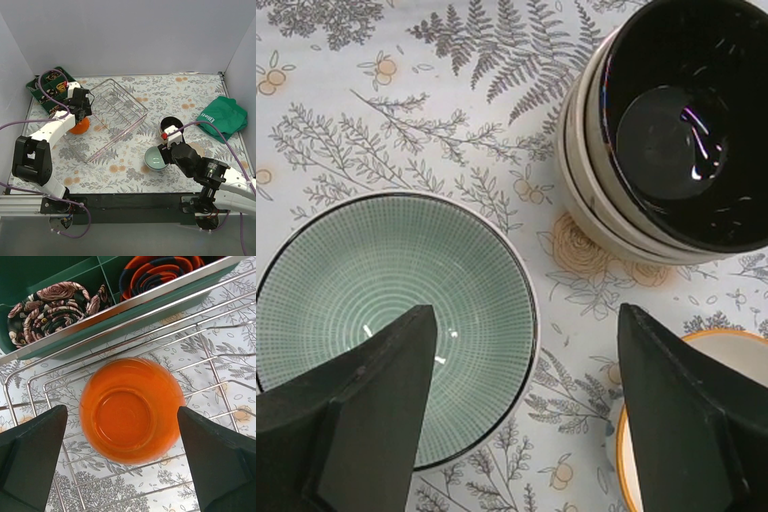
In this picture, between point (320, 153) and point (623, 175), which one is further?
point (320, 153)

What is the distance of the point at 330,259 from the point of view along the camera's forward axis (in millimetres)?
236

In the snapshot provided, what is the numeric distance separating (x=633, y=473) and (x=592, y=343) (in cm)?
7.9

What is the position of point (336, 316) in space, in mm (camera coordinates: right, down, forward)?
(-81, 28, 250)

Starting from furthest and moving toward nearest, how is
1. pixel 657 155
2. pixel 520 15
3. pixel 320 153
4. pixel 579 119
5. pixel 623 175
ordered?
pixel 520 15, pixel 320 153, pixel 657 155, pixel 579 119, pixel 623 175

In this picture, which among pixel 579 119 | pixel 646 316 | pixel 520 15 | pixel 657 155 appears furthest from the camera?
pixel 520 15

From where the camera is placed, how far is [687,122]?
10.14 inches

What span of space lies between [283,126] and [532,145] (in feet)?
0.46

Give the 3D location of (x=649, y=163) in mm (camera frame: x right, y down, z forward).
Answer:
(67, -45, 256)

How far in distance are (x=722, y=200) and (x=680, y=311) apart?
8.5 centimetres

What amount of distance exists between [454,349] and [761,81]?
0.631 feet

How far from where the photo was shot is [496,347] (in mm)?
245

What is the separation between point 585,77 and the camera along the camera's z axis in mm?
223

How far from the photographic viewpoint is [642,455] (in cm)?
11.4

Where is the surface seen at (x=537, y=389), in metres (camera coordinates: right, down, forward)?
(0.014, 0.072, 0.288)

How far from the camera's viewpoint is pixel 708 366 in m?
0.10

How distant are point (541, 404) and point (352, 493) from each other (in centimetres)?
21.2

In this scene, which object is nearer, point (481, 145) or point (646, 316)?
point (646, 316)

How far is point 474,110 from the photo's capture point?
314 millimetres

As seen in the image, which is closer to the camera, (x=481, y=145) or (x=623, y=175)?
(x=623, y=175)

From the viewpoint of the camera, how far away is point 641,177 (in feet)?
0.83

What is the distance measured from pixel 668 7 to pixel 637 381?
0.17 meters

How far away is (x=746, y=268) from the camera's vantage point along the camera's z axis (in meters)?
0.32
